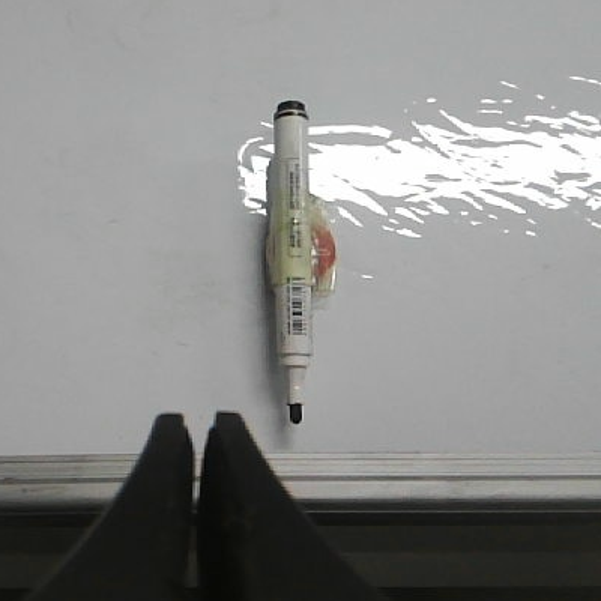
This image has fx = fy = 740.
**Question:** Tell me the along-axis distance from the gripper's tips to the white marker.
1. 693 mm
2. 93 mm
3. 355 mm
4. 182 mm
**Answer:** 4.

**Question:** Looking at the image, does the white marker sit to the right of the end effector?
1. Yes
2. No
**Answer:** 1.

